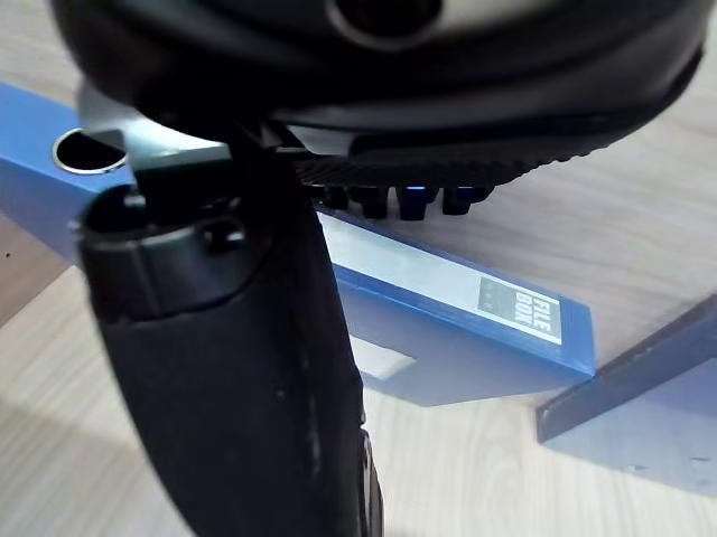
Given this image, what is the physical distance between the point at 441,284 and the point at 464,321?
18mm

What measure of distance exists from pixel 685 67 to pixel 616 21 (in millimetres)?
20

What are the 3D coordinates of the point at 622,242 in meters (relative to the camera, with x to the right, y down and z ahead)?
(0.135, -0.017, 0.178)

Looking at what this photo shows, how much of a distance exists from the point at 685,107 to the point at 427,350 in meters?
0.14

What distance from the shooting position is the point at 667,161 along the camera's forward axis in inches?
5.67

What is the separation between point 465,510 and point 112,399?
0.30m

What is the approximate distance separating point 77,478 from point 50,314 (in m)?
0.14

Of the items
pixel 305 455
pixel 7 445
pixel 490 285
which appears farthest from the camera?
pixel 7 445

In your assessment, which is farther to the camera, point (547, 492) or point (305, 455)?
point (547, 492)

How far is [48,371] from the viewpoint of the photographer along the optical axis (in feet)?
0.92

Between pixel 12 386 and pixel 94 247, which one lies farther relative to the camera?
pixel 12 386

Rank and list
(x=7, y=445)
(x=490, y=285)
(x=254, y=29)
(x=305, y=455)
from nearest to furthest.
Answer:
(x=254, y=29), (x=305, y=455), (x=490, y=285), (x=7, y=445)

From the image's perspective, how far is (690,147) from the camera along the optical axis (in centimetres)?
13.7

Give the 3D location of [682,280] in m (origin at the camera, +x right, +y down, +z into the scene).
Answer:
(0.173, 0.003, 0.183)

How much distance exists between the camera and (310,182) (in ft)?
0.27

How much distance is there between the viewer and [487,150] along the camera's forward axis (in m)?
0.06

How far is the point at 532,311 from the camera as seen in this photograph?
146mm

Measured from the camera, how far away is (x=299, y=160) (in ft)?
0.22

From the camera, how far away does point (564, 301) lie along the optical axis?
0.489ft

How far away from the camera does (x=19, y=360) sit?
0.28m

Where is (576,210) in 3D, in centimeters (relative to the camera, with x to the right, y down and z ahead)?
(10.7, -3.2, 17.1)

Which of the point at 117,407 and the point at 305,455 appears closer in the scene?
the point at 305,455

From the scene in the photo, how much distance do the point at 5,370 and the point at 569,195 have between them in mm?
427
